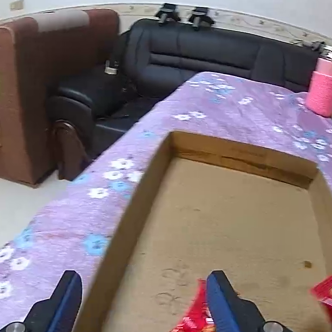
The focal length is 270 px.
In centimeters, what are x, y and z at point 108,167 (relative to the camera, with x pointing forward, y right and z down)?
(31.5, -6.8, 0.2)

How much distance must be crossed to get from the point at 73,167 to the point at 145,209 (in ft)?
4.259

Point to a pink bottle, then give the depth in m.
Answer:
(326, 88), 0.579 m

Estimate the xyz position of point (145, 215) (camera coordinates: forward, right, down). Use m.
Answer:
(0.255, -0.020, 0.047)

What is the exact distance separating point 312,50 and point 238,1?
552 millimetres

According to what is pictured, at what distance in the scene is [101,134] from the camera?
125.3 cm

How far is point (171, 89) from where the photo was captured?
1532 mm

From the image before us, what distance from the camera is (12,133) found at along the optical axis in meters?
1.229

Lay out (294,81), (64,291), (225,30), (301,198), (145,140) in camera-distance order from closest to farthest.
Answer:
(64,291) < (301,198) < (145,140) < (294,81) < (225,30)

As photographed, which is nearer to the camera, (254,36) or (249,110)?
(249,110)

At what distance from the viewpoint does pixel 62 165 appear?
147.7 cm

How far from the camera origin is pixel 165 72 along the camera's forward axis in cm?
154.6

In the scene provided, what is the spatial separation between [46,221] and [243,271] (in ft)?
0.619

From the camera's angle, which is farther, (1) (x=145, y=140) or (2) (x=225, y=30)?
(2) (x=225, y=30)

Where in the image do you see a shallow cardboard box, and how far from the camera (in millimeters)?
[233, 217], 271 millimeters

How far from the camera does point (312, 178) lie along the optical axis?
1.055ft

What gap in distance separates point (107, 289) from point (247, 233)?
0.489 feet

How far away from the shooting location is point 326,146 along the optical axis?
465 mm

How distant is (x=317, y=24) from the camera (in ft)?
4.536
